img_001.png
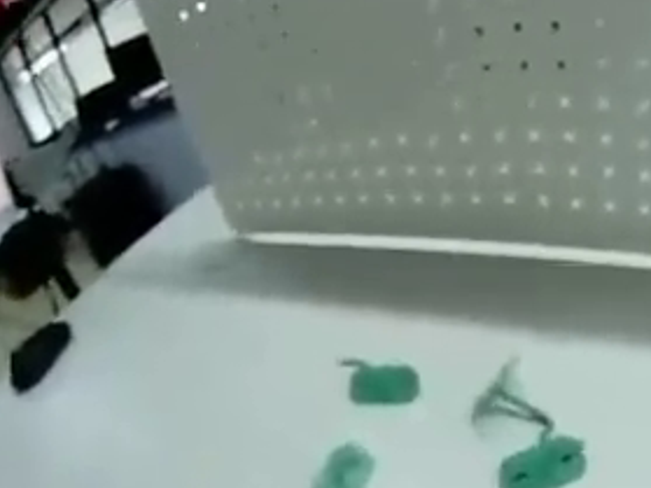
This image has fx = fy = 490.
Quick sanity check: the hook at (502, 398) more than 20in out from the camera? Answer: No
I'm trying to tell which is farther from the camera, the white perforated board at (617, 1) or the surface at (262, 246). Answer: surface at (262, 246)
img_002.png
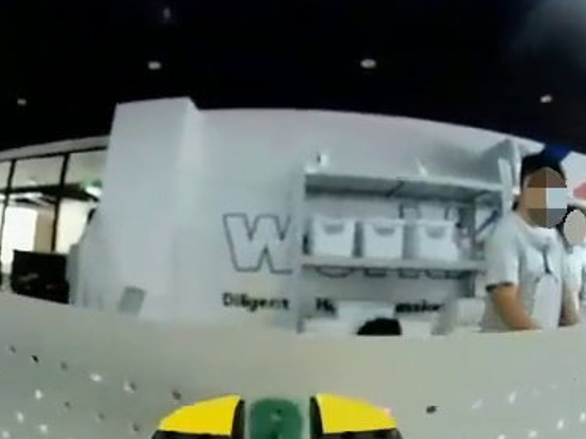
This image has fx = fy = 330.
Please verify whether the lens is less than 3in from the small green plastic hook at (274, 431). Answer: No
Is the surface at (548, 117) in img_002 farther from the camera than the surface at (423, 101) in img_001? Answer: Yes
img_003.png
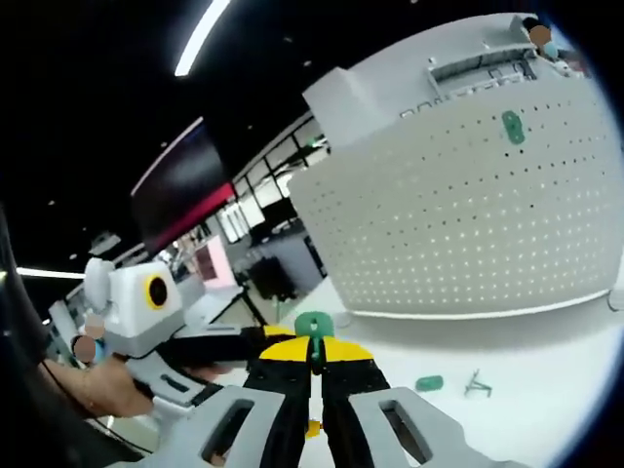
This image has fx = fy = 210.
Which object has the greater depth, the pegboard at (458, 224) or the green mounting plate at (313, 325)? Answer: pegboard
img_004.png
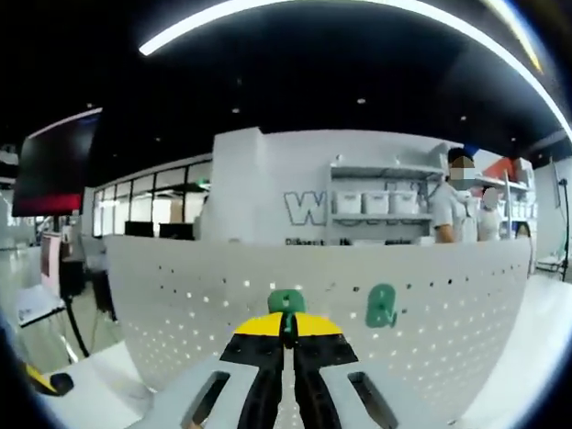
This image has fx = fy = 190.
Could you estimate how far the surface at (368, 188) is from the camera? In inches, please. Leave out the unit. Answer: 96.6
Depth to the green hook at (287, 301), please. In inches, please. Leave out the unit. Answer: 4.9
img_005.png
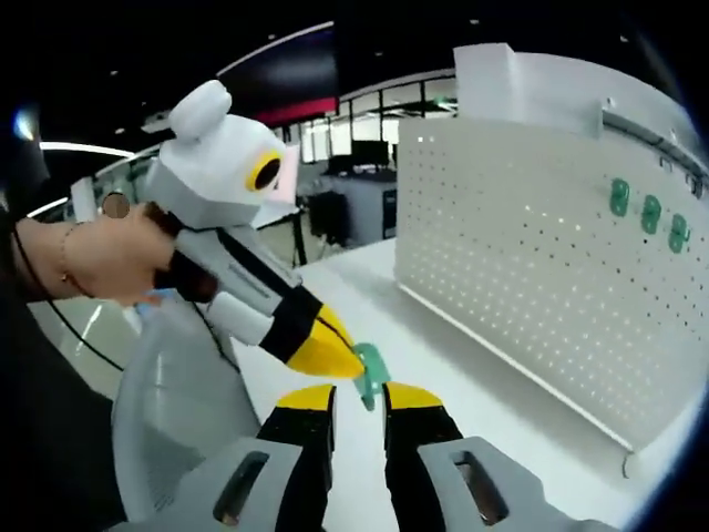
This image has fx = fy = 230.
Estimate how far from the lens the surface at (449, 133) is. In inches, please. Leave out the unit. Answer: 12.1
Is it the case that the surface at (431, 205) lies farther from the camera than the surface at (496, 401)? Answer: Yes
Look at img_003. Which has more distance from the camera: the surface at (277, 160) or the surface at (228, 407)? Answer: surface at (277, 160)
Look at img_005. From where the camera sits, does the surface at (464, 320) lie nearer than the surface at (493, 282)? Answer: No
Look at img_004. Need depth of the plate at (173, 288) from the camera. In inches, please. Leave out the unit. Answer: 7.9
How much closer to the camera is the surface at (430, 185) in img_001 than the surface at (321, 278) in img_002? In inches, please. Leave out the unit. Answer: 84.9
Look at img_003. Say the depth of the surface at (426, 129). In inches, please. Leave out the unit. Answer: 8.9
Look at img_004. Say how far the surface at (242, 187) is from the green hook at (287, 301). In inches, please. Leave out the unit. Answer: 102.5
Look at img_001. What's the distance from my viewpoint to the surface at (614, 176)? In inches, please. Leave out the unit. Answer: 11.5
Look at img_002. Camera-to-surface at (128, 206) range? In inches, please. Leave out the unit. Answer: 97.1
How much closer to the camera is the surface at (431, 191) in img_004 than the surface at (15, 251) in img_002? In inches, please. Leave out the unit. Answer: 16.3
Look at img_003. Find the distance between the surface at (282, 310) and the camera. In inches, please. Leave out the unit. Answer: 97.8
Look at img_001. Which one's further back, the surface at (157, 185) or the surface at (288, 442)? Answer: surface at (157, 185)
